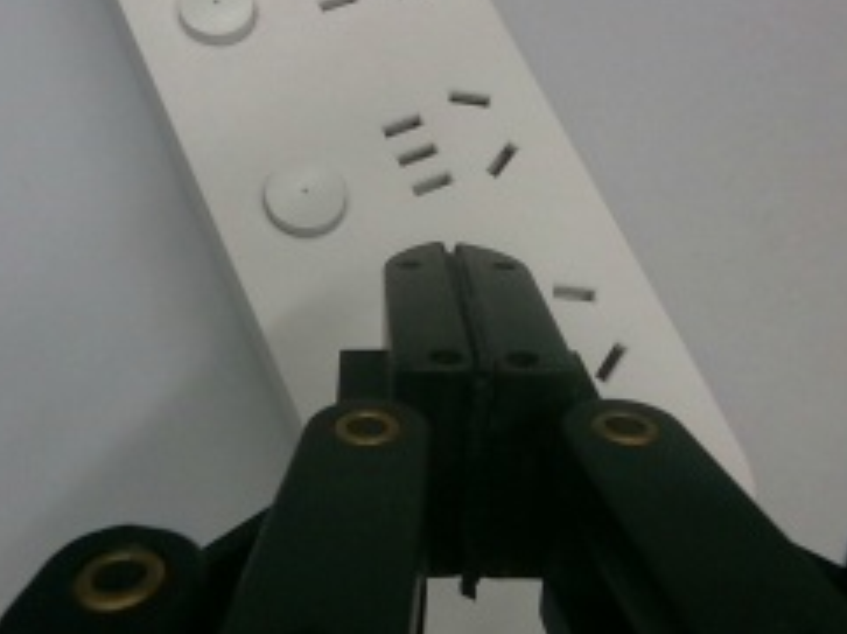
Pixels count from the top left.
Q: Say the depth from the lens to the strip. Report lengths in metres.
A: 0.139 metres
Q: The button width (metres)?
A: 0.014 metres
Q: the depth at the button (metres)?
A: 0.133 metres
